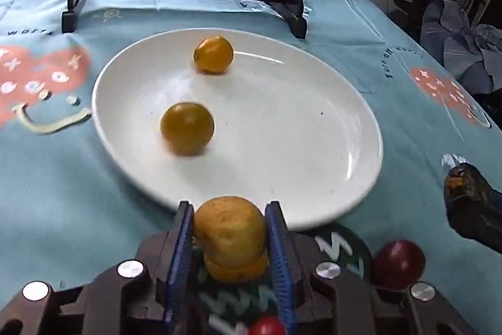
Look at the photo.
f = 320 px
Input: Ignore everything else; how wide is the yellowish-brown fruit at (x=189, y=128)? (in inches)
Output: 1.6
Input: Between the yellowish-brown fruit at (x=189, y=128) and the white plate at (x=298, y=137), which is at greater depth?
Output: white plate
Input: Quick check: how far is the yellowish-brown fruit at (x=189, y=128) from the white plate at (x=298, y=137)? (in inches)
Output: 4.4
